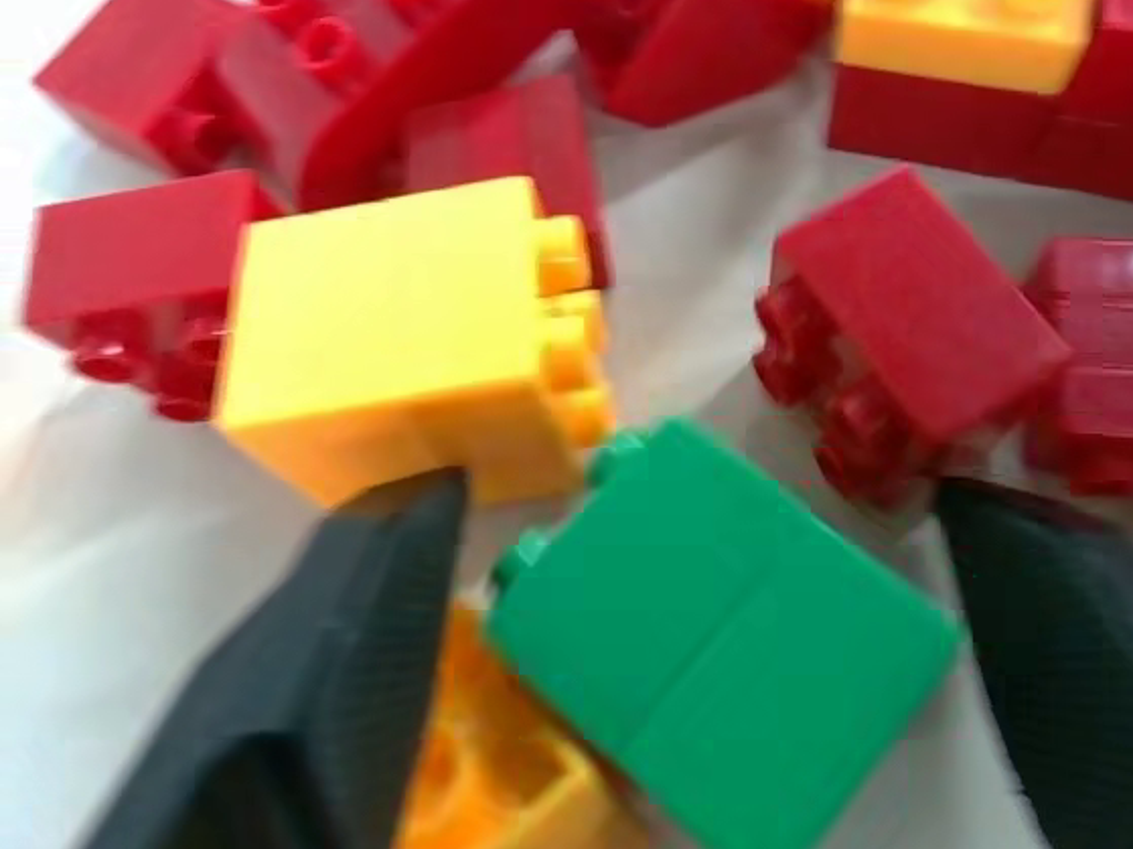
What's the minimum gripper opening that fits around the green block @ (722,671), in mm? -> 40 millimeters.
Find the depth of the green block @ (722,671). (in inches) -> 3.2 inches.
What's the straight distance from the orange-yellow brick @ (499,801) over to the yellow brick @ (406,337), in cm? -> 5.2 centimeters.
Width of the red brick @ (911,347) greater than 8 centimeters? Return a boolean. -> False
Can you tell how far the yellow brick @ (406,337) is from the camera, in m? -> 0.091 meters.
